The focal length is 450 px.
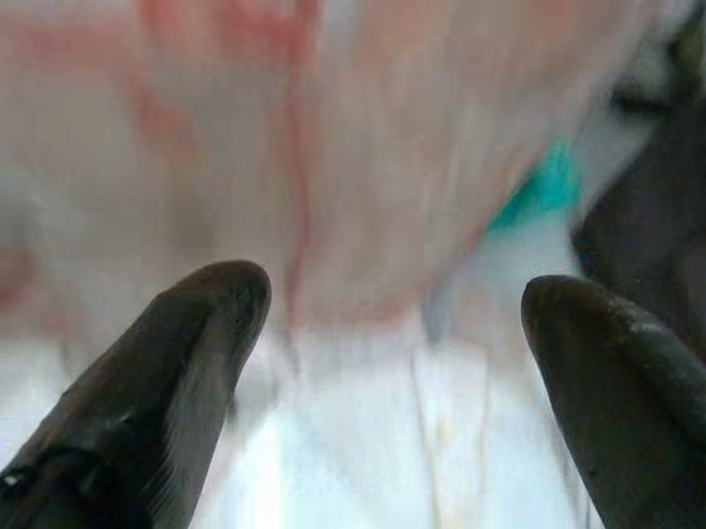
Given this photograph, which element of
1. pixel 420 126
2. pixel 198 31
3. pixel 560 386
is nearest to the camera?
pixel 560 386

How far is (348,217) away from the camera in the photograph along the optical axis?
0.333m

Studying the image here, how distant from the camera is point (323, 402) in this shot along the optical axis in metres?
0.694

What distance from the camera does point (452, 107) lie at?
0.244 metres

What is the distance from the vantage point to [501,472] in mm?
724

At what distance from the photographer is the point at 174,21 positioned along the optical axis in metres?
0.178

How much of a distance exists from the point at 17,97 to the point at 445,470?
71.3 cm

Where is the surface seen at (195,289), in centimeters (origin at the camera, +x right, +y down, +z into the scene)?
(-2.7, 0.6, 7.7)

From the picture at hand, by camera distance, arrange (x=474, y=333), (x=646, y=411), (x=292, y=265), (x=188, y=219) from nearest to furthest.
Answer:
(x=646, y=411) → (x=188, y=219) → (x=292, y=265) → (x=474, y=333)

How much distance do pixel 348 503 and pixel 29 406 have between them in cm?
46.8

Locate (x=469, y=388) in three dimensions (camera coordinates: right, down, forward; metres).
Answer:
(0.207, 0.233, 0.770)

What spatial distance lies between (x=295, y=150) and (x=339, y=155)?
27 millimetres

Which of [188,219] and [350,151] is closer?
[350,151]

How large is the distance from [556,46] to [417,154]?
94 millimetres

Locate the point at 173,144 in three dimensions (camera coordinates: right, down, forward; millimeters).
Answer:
(-97, -60, 240)

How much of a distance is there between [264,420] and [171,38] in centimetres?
58.8

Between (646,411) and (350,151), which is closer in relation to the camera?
(646,411)

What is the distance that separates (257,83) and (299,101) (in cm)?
2.3

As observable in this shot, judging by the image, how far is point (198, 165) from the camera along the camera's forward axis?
258 mm

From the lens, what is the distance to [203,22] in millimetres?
180

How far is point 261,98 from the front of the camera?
8.61 inches

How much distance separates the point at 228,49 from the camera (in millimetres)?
192
